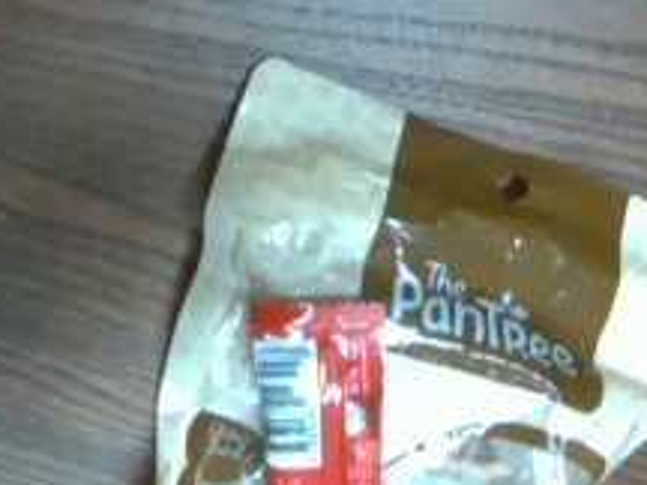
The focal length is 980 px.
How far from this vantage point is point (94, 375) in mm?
275

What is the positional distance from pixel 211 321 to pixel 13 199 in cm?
6.4

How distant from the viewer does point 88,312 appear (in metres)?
0.270

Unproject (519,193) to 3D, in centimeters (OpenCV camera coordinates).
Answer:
(5.2, -1.4, 27.5)

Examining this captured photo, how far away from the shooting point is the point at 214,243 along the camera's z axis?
0.264 metres

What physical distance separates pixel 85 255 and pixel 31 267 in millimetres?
15

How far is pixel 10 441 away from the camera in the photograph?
0.276 meters

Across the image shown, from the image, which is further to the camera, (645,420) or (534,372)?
(645,420)

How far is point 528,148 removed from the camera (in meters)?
0.280

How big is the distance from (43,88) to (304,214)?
0.077 metres

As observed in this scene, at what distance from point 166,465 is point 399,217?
0.098 m

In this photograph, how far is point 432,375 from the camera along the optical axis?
25.8 centimetres

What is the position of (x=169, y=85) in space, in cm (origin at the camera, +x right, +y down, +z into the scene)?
(-4.2, -4.2, 25.7)

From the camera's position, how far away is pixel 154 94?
257 millimetres

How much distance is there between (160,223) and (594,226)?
0.119 meters

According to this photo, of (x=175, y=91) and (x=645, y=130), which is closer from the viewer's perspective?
(x=175, y=91)

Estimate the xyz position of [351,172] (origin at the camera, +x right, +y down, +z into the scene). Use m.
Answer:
(0.007, -0.019, 0.258)

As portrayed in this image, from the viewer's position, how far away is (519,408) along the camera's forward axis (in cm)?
26.3

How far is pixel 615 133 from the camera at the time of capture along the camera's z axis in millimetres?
284

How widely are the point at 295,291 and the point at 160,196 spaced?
46mm
